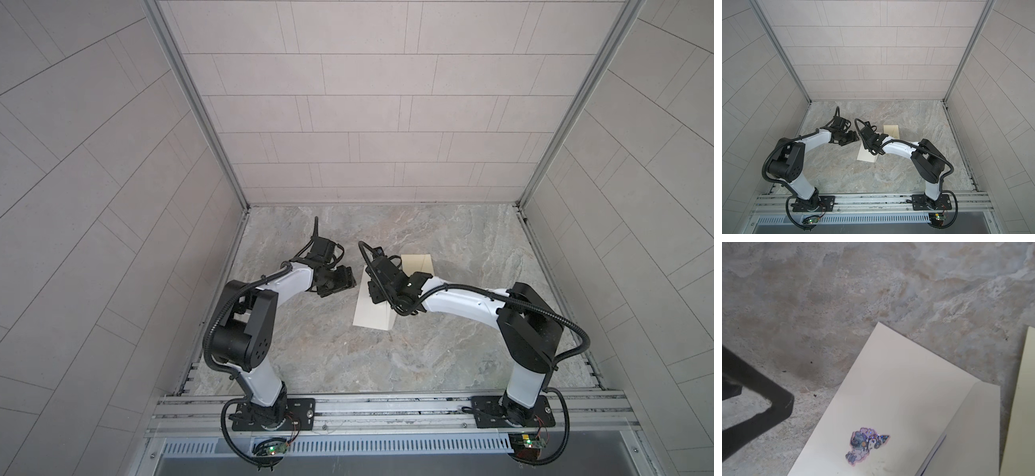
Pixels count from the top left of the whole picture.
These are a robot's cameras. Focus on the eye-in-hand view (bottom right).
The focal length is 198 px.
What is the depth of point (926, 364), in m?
0.189
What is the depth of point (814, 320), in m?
0.207
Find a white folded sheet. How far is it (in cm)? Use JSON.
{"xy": [888, 388], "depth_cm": 18.7}
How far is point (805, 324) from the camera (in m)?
0.207
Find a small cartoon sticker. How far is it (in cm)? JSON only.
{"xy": [866, 446], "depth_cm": 17.6}
